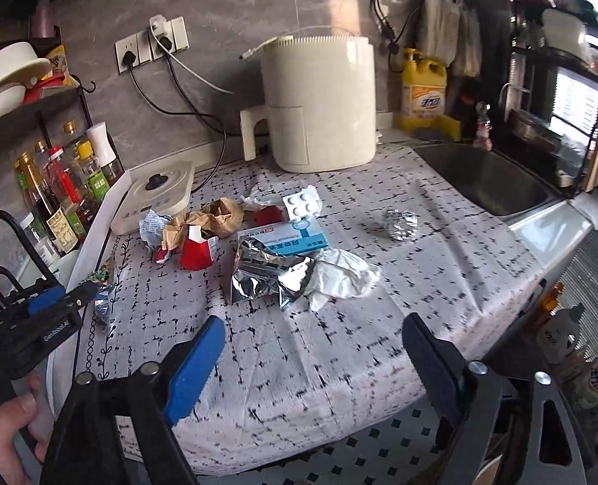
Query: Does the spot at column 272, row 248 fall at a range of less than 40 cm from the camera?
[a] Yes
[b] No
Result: [a]
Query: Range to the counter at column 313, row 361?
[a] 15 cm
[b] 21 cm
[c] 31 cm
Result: [b]
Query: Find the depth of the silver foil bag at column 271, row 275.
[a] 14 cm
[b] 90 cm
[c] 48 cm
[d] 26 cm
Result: [d]
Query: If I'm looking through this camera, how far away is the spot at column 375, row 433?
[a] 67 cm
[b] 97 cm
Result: [a]
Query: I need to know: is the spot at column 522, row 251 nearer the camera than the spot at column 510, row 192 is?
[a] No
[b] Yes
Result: [b]
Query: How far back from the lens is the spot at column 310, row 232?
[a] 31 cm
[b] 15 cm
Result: [a]
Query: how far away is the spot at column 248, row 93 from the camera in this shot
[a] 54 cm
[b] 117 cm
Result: [a]
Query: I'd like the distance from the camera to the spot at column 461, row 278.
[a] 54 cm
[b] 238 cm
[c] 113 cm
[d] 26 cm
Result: [d]
